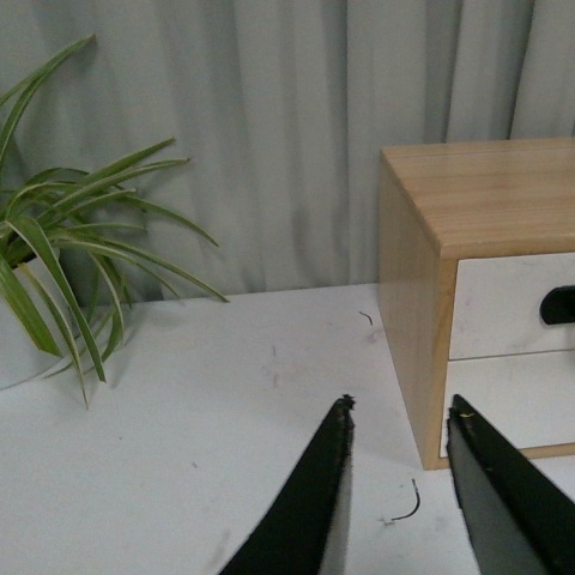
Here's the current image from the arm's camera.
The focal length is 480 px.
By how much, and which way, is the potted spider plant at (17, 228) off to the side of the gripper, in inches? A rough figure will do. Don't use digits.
Left twelve inches
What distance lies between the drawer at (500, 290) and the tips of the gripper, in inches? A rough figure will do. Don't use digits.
Nine inches
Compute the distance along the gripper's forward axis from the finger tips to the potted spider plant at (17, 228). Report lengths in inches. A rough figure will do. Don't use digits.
Twelve inches
